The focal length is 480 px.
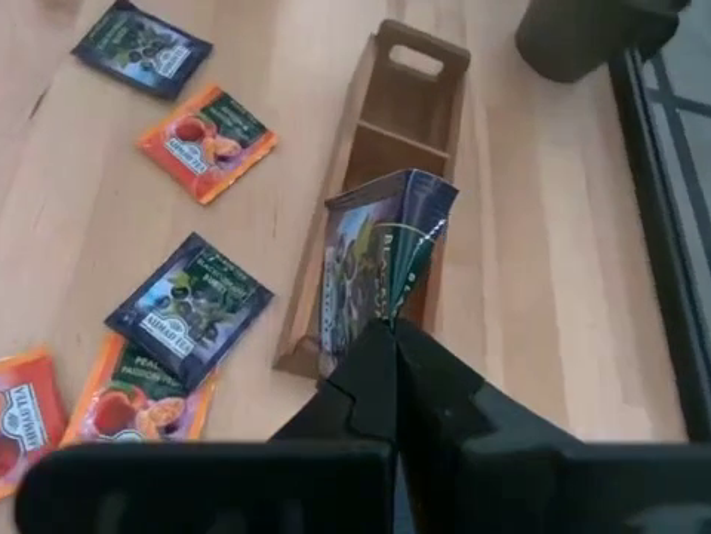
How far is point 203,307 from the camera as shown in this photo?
286mm

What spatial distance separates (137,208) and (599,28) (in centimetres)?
39.0

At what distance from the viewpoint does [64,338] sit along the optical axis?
26.1 centimetres

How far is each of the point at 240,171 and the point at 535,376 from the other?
0.817ft

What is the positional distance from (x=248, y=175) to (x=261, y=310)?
0.321 feet

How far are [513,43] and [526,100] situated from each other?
68mm

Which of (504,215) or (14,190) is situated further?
(504,215)

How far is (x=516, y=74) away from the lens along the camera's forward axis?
45.6 centimetres

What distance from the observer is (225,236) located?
312 mm

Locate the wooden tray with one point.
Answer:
(384, 163)

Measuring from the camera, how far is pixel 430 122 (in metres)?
0.373

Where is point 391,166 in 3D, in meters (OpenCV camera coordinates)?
(0.025, -0.071, 0.346)

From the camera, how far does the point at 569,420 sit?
1.112 ft

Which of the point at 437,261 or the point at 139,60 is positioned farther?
the point at 139,60

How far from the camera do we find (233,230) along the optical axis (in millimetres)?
315

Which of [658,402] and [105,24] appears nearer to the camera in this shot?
[105,24]

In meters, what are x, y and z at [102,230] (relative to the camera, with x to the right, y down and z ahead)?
(-0.155, -0.022, 0.288)

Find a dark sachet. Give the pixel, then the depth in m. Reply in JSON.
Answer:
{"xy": [372, 260], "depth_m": 0.123}

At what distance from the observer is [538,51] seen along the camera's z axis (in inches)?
17.76
